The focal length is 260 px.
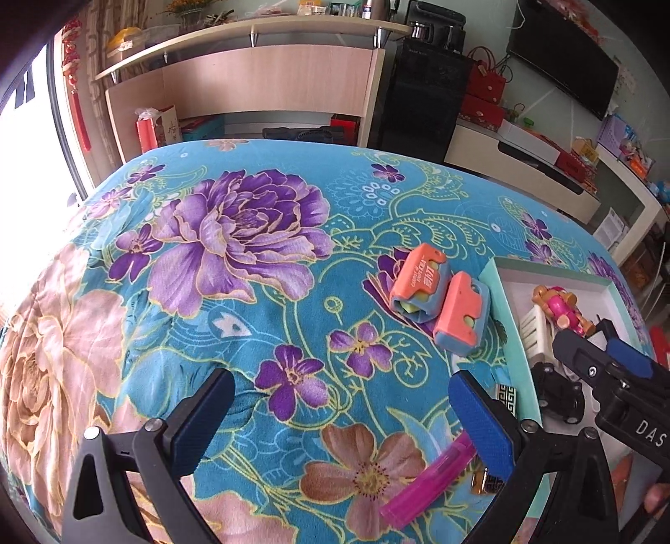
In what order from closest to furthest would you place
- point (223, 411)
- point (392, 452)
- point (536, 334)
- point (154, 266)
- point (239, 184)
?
point (223, 411) < point (392, 452) < point (536, 334) < point (154, 266) < point (239, 184)

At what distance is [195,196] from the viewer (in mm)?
251

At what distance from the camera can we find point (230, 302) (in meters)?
0.18

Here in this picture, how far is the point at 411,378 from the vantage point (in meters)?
0.16

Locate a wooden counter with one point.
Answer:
(251, 80)

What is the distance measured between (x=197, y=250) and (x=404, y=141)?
1185mm

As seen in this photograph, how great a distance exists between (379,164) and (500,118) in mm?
1334

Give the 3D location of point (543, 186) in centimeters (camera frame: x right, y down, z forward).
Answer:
(121.2, -65.0, 107.3)

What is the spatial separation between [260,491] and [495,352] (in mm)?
200

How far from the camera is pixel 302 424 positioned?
0.14 m

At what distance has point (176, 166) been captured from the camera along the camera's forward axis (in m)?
0.29

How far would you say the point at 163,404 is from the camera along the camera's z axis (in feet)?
0.42

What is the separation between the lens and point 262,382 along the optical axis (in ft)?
0.49

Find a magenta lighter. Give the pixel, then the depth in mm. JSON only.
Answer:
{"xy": [427, 481], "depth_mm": 116}

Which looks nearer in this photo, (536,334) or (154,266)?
(536,334)

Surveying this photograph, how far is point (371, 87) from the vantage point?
664 mm

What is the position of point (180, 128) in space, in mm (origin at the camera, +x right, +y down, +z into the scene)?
(-867, -906, 975)

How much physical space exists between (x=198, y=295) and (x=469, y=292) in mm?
218

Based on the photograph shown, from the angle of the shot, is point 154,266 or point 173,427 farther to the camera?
point 154,266
